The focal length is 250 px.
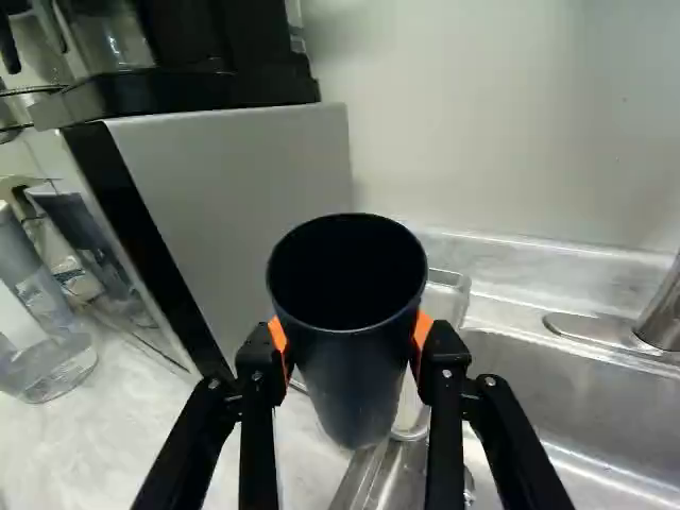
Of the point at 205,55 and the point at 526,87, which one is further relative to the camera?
the point at 526,87

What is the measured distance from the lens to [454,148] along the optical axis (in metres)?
0.416

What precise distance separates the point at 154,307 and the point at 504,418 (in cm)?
27.3

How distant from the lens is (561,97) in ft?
1.069

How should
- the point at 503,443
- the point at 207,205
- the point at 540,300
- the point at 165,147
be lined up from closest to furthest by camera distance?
the point at 503,443, the point at 165,147, the point at 207,205, the point at 540,300

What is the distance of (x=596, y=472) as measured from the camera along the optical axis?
35.2 centimetres

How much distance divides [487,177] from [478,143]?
5.6 centimetres

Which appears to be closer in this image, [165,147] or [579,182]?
[165,147]

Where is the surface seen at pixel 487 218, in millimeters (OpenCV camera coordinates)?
(243, -87, 445)

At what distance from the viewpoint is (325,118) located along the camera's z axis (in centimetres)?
36.0

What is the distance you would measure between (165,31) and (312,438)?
46.4 centimetres

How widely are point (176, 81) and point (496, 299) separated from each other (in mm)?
504

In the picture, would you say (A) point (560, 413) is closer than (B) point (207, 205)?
No

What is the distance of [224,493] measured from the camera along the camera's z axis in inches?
9.28

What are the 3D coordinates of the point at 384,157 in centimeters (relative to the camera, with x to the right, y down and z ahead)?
(6.5, -20.9, 47.9)

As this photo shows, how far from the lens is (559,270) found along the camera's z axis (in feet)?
1.330

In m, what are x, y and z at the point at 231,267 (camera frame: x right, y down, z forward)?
(-0.131, 0.000, 0.278)

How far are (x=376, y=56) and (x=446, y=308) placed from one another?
0.423 meters

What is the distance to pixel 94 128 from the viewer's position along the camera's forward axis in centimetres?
16.2

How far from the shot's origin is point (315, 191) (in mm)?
376

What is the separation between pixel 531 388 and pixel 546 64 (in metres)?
0.450

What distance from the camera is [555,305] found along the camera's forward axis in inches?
15.62

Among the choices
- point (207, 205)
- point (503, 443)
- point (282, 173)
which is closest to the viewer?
point (503, 443)
